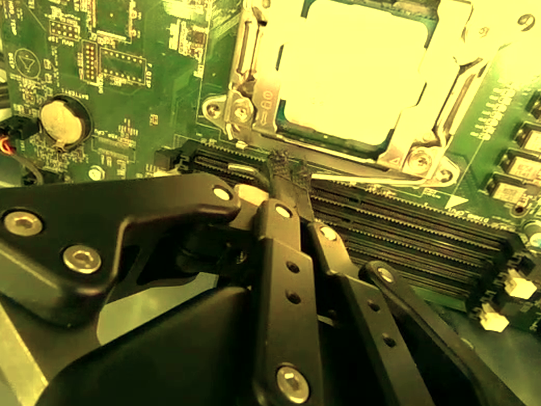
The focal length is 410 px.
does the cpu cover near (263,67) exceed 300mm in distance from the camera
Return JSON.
{"result": false}
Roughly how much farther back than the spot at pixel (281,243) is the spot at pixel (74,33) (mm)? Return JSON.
{"result_mm": 62}
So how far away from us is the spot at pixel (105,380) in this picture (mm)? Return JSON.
{"result_mm": 57}
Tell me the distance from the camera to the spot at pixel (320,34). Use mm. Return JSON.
{"result_mm": 139}
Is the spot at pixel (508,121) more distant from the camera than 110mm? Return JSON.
{"result": true}
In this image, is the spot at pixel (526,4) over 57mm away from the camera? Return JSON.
{"result": true}
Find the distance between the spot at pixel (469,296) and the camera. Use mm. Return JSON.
{"result_mm": 181}
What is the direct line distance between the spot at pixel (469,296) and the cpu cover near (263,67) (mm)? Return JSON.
{"result_mm": 130}
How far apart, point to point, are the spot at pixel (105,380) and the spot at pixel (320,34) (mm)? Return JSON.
{"result_mm": 122}
